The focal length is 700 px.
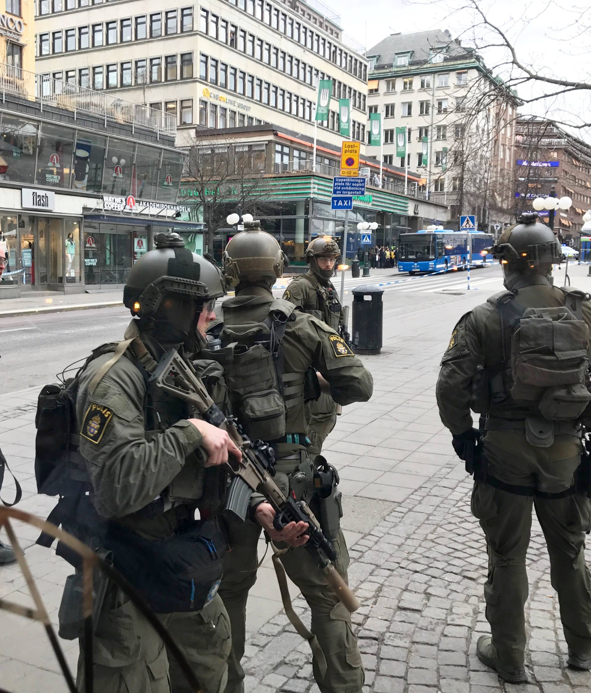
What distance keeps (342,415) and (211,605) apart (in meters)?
6.04

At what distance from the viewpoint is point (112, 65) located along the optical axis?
53750 millimetres

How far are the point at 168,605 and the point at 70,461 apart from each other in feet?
1.89

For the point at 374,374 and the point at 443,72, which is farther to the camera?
the point at 443,72

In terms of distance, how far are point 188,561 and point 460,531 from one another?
3200mm

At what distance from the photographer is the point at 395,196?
59531 mm

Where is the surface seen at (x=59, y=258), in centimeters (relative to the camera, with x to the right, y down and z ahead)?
(-980, -364, 2905)

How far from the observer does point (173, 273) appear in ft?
7.78

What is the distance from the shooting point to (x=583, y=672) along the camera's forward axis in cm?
328

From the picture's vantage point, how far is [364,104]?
233 feet

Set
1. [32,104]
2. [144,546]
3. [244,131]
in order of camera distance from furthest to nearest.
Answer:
[244,131] → [32,104] → [144,546]

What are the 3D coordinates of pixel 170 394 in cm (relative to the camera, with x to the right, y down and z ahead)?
(-40, 15, 222)

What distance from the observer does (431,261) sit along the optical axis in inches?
1725

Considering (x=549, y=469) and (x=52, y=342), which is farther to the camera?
(x=52, y=342)

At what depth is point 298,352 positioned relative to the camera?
304 centimetres

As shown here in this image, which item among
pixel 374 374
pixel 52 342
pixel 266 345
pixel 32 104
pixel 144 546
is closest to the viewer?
pixel 144 546

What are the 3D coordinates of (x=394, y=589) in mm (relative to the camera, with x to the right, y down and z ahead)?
(584, 1430, 4117)

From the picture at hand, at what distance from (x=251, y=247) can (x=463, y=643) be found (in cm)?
225

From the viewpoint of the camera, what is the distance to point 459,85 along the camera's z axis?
9.58 m

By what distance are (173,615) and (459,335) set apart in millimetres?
1811

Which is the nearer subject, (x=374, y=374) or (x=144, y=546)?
(x=144, y=546)

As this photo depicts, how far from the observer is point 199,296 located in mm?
2410

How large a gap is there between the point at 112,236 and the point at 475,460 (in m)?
30.6
